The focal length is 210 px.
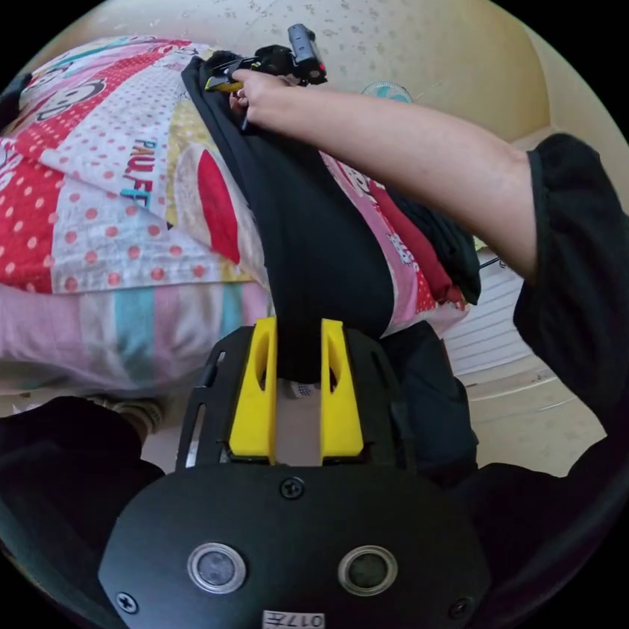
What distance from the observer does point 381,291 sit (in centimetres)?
24.2

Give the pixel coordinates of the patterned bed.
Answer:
(75, 206)

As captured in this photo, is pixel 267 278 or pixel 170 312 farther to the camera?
pixel 267 278

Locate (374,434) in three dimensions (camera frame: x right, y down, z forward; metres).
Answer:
(0.021, 0.041, 0.064)

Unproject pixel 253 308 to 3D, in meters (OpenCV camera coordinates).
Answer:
(-0.041, -0.005, 0.140)

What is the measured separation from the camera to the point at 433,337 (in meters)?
0.39

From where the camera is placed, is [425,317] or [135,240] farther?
[425,317]

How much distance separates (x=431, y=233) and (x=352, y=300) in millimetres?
291

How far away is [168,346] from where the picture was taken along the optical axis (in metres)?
0.11

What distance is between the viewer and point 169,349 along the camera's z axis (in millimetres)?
112

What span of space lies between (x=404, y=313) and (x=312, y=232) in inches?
8.44

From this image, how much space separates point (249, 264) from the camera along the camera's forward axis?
0.13 metres

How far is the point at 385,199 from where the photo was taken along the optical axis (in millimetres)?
407

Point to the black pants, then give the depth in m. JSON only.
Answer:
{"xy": [306, 236], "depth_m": 0.175}

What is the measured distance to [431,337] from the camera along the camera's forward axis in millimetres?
386

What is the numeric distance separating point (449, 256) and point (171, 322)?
0.43 m

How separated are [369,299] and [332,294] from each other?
57 mm

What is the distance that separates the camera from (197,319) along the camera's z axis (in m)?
0.12
